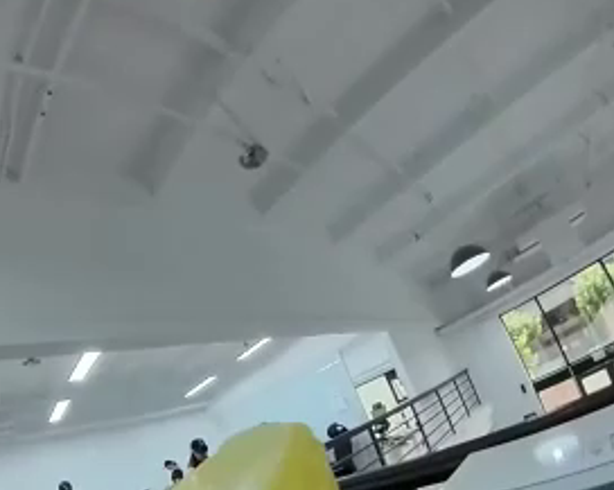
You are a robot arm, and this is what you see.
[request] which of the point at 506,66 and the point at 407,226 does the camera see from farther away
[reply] the point at 407,226
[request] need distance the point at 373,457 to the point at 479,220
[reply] 3.99m
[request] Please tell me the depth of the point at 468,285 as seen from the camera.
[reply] 6.46m
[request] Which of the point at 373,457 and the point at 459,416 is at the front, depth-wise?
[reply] the point at 373,457
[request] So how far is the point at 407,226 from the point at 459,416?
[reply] 3.19m
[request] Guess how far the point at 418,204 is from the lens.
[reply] 4.76m
